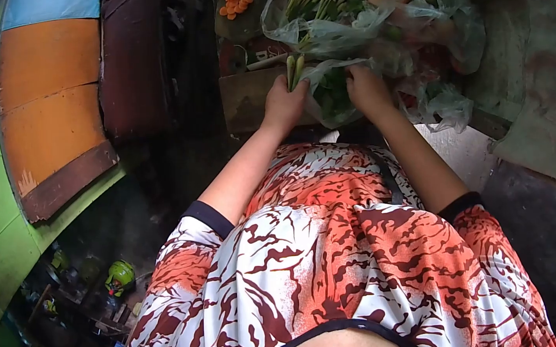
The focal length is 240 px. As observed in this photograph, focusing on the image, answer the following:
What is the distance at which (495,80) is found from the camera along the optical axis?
0.339 metres

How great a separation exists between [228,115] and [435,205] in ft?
1.644

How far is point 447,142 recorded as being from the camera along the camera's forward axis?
118.1cm

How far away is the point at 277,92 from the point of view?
1.353 ft

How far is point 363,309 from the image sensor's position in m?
0.150

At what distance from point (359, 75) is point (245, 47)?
0.291 metres

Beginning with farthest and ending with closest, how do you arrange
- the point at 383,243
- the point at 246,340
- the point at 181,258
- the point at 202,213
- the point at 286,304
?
the point at 202,213, the point at 181,258, the point at 383,243, the point at 286,304, the point at 246,340

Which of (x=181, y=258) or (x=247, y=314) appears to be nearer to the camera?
(x=247, y=314)

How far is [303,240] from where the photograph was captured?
196 mm

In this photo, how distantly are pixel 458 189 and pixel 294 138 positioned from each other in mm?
922

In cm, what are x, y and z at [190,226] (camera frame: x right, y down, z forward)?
(-13.2, 7.5, 33.4)

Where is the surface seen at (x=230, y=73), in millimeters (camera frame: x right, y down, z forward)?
(-126, -250, 564)

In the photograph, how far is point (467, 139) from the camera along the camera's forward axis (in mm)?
1114

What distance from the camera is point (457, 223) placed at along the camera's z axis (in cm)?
27.8

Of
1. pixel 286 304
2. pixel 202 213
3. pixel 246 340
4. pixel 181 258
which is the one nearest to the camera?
pixel 246 340

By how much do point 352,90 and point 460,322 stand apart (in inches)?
16.03

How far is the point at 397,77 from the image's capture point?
18.88 inches

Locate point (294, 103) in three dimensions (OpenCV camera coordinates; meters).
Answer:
(0.025, -0.119, 0.394)

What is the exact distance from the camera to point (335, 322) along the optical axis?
0.482ft

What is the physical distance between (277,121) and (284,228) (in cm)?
23.2

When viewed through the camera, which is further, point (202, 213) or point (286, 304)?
point (202, 213)

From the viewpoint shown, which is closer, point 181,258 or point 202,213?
point 181,258

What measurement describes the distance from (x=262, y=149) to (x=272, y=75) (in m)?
0.248
